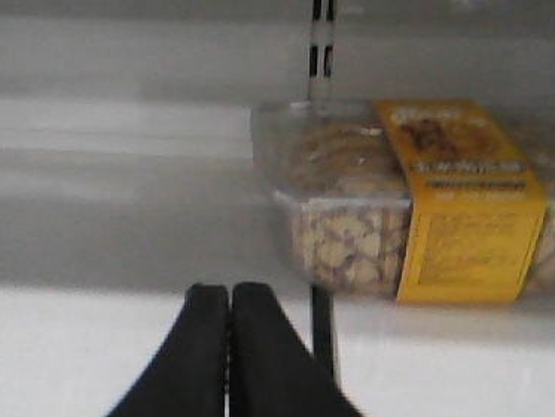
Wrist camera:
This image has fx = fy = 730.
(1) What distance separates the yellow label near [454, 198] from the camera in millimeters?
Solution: 418
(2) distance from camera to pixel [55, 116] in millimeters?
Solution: 647
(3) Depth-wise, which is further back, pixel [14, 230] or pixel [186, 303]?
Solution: pixel [14, 230]
